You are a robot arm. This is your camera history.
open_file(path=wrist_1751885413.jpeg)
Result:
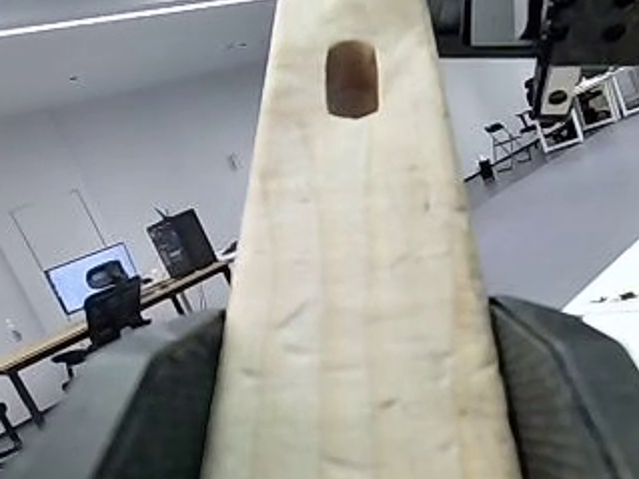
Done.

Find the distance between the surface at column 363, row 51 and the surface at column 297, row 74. around 0.7 inches
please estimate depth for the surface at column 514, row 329 around 3.1 inches
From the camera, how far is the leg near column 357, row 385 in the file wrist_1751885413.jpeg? around 3.2 inches
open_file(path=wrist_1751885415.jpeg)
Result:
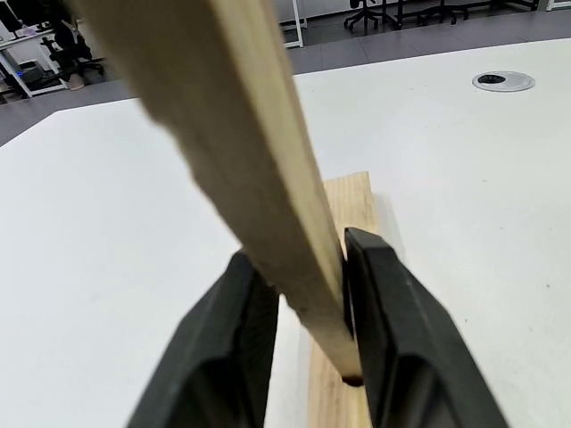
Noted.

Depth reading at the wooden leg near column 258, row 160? around 1.8 inches
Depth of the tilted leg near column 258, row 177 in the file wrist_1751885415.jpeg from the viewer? around 1.9 inches
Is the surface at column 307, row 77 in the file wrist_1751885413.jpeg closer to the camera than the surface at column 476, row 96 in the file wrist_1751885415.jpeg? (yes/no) yes
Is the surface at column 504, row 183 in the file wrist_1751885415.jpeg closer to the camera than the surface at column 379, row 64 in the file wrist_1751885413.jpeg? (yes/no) no
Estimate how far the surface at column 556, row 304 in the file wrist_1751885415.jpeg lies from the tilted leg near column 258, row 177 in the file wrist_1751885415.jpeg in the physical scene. around 6.8 inches
